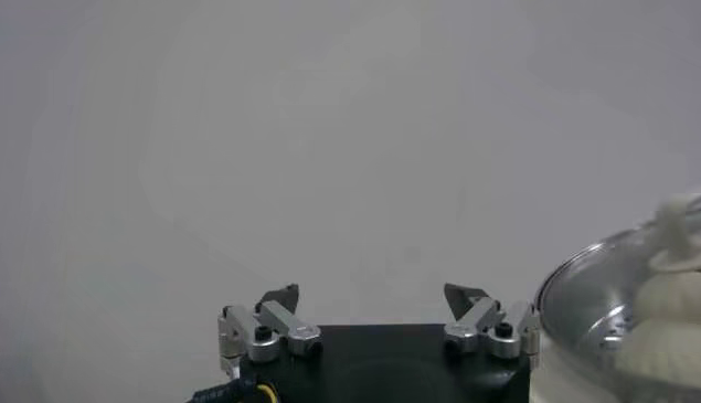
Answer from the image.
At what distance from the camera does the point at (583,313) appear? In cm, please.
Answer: 31.0 centimetres
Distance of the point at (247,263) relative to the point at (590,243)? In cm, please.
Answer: 54.6 centimetres
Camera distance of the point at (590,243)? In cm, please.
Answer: 55.9 centimetres
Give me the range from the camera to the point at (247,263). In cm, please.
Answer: 59.6 centimetres
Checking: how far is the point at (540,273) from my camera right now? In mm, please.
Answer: 568 millimetres
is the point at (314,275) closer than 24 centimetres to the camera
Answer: No
